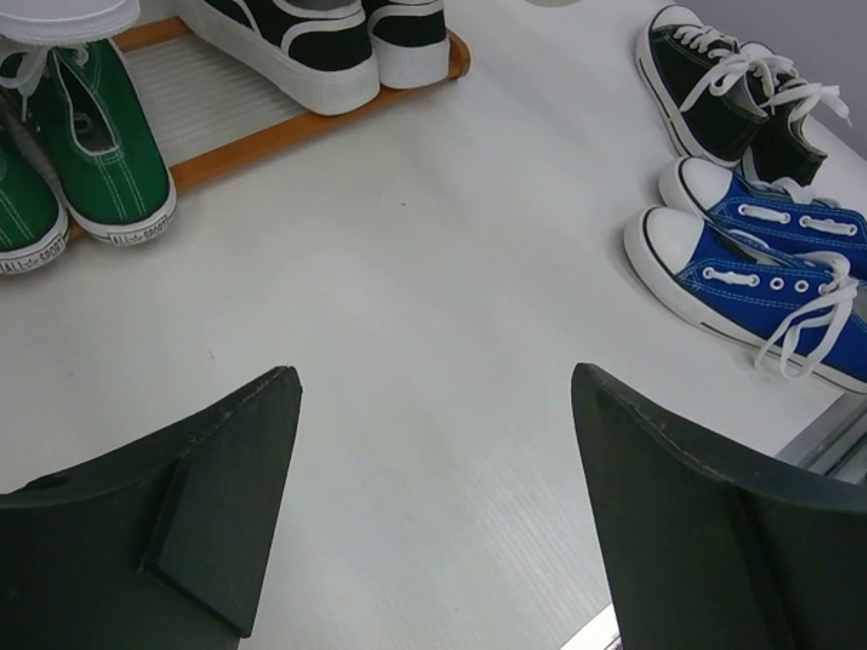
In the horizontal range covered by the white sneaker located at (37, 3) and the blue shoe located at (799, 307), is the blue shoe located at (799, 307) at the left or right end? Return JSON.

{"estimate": "right"}

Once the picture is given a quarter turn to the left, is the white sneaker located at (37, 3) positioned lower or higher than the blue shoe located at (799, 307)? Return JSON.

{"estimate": "lower"}

